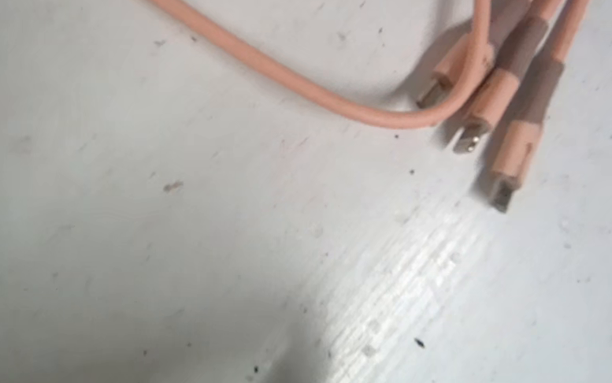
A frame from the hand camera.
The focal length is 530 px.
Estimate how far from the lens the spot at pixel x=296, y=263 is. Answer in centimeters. Depth: 12.0 cm.
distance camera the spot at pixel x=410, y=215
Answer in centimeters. 12.7 cm from the camera.
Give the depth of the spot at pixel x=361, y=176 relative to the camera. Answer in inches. Depth: 4.8 in.
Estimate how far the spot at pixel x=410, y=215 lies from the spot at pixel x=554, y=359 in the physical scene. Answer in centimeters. Just about 5.2 cm.
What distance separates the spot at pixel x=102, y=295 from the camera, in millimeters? The camera is 110 mm from the spot at pixel x=102, y=295.
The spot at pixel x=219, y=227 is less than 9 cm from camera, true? No.
